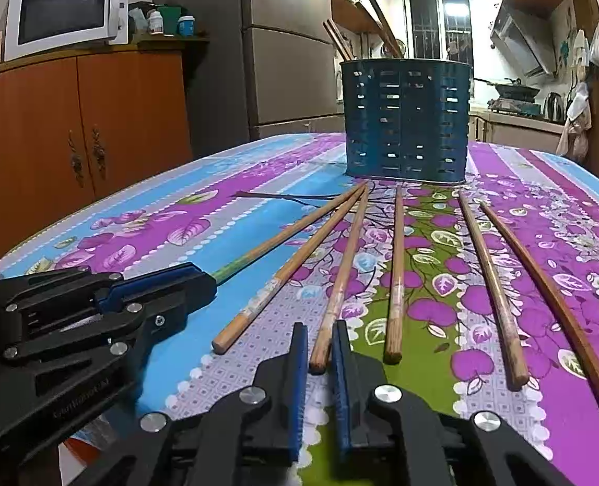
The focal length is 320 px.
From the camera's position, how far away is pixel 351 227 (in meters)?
0.239

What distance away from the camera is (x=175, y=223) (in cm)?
28.6

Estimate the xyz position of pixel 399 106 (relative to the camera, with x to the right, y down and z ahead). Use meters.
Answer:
(0.106, -0.148, 0.312)

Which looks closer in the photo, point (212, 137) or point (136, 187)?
point (136, 187)

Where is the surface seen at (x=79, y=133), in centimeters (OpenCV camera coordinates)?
(-61.4, -30.9, 69.6)

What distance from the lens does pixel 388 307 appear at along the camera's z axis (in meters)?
0.145

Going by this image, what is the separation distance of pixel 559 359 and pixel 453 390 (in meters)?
0.055

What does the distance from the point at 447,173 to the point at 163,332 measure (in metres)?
0.317

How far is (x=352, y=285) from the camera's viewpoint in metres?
0.169

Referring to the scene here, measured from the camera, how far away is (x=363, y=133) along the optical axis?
34.8 cm

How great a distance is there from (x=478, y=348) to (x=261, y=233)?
6.75 inches

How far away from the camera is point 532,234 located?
20.4 cm

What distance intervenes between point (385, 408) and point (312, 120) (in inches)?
50.67

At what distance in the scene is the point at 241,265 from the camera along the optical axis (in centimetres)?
19.6

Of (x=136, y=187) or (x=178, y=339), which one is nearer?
(x=178, y=339)

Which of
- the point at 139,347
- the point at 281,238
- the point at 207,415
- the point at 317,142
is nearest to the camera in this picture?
the point at 207,415

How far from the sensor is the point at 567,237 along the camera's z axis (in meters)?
0.193

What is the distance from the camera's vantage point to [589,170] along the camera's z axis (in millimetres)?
1028

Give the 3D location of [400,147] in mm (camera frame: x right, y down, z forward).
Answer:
(111, -107, 332)

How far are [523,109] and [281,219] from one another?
7.366ft

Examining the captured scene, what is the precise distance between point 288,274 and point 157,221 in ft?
0.600

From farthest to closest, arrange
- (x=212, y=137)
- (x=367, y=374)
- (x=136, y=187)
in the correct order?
(x=212, y=137), (x=136, y=187), (x=367, y=374)

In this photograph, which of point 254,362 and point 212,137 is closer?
point 254,362
